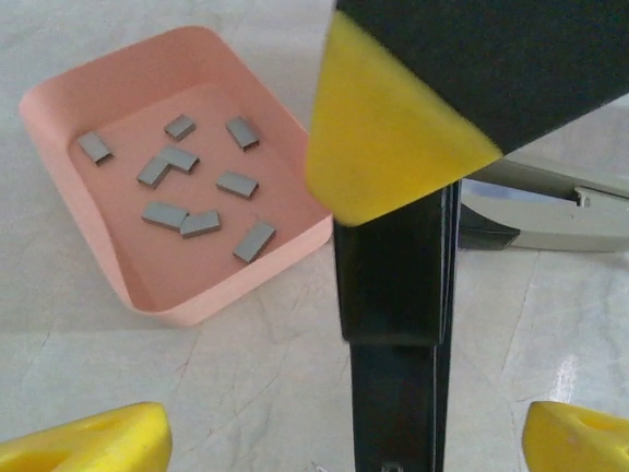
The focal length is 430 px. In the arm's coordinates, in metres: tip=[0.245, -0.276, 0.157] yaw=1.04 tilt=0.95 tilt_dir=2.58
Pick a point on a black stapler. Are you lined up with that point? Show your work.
Black stapler: at (399, 372)
Where the gripper would land, going straight down: (336, 464)
Gap right in the picture ≈ 0.015 m
Gap up in the picture ≈ 0.014 m
Picture right, in the arm's axes = (cos(yaw), sin(yaw)) = (cos(1.04), sin(1.04)) = (0.506, 0.862)
Picture up, in the arm's axes = (-sin(yaw), cos(yaw)) = (-0.862, 0.506)
Move = gap right × picture right + gap up × picture up = 0.015 × (0.506, 0.862) + 0.014 × (-0.862, 0.506) = (-0.004, 0.020) m
New position = tip + move = (0.245, -0.276) + (-0.004, 0.020) = (0.241, -0.256) m
Distance to move = √((-0.004)² + 0.020²) = 0.02040 m
Lined up (within 0.02 m)? 0.02040 ≥ 0.02, so no
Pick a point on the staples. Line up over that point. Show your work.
Staples: at (164, 214)
Where the gripper would land, going straight down: (336, 464)
Gap right in the picture ≈ -0.107 m
Gap up in the picture ≈ 0.141 m
Picture right, in the arm's axes = (cos(yaw), sin(yaw)) = (cos(1.04), sin(1.04)) = (0.506, 0.862)
Picture up, in the arm's axes = (-sin(yaw), cos(yaw)) = (-0.862, 0.506)
Move = gap right × picture right + gap up × picture up = -0.107 × (0.506, 0.862) + 0.141 × (-0.862, 0.506) = (-0.176, -0.021) m
New position = tip + move = (0.245, -0.276) + (-0.176, -0.021) = (0.069, -0.297) m
Distance to move = √((-0.176)² + (-0.021)²) = 0.177 m
Lined up before moving (within 0.02 m)? 0.177 ≥ 0.02, so no
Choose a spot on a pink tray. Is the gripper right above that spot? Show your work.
Pink tray: at (66, 120)
Where the gripper would land, going straight down: (336, 464)
Gap right in the picture ≈ -0.179 m
Gap up in the picture ≈ 0.206 m
Picture right, in the arm's axes = (cos(yaw), sin(yaw)) = (cos(1.04), sin(1.04)) = (0.506, 0.862)
Picture up, in the arm's axes = (-sin(yaw), cos(yaw)) = (-0.862, 0.506)
Move = gap right × picture right + gap up × picture up = -0.179 × (0.506, 0.862) + 0.206 × (-0.862, 0.506) = (-0.268, -0.050) m
New position = tip + move = (0.245, -0.276) + (-0.268, -0.050) = (-0.023, -0.326) m
Distance to move = √((-0.268)² + (-0.050)²) = 0.273 m
Lined up (within 0.02 m)? 0.273 ≥ 0.02, so no
